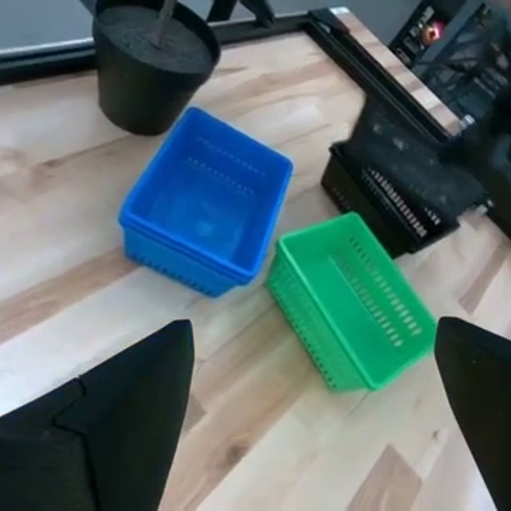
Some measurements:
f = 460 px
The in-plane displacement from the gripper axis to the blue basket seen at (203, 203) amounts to 3.1 inches left and 1.9 inches down.
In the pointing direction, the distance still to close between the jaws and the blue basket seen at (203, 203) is 13.7 inches.
